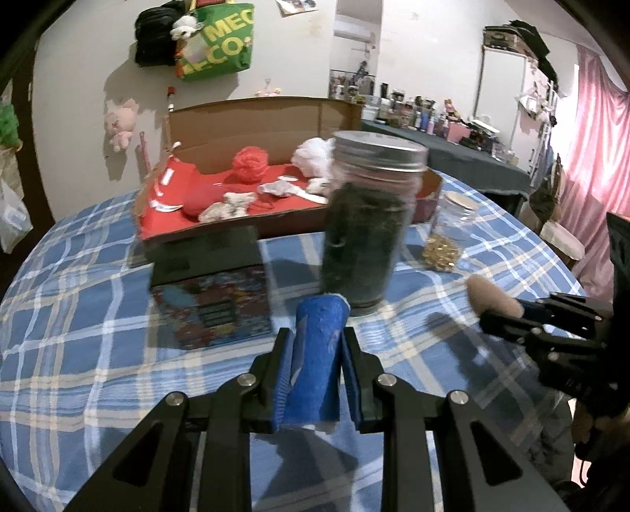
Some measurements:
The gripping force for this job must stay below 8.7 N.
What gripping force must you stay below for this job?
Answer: 8.7 N
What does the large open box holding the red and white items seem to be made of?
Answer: Cardboard
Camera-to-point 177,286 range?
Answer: 11.3 centimeters
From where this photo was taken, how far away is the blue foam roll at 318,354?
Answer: 10.7 centimeters
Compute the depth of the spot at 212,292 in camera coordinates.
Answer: 12.4 centimeters
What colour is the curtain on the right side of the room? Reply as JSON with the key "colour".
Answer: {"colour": "pink"}
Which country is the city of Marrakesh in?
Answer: Morocco
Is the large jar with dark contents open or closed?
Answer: The large jar is closed with a lid.
